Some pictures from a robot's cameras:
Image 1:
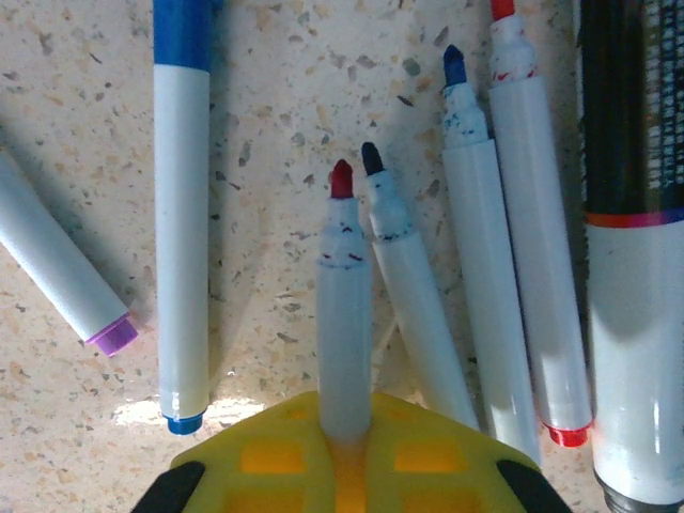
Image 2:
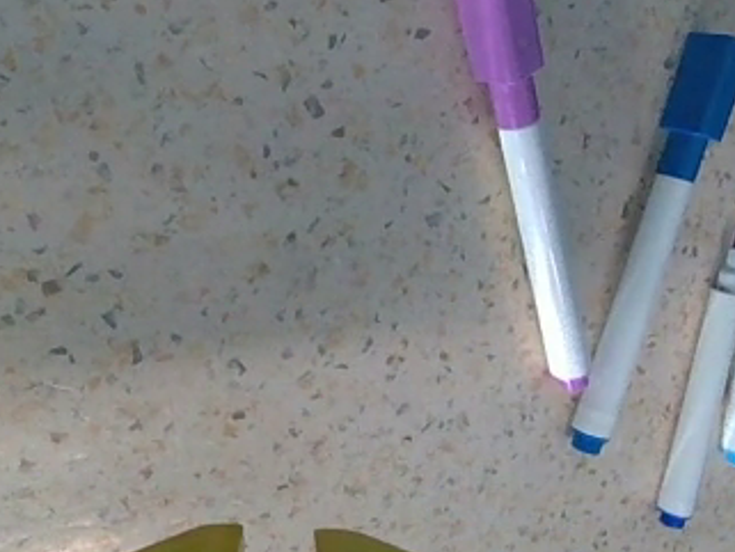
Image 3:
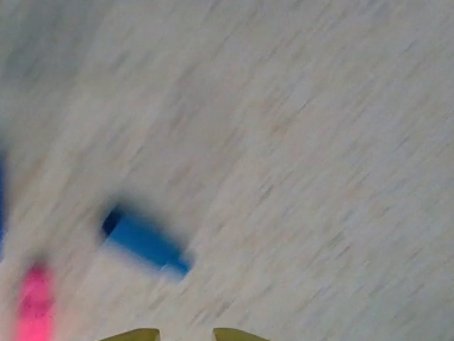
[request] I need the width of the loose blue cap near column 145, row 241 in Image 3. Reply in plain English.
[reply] About 0.012 metres.
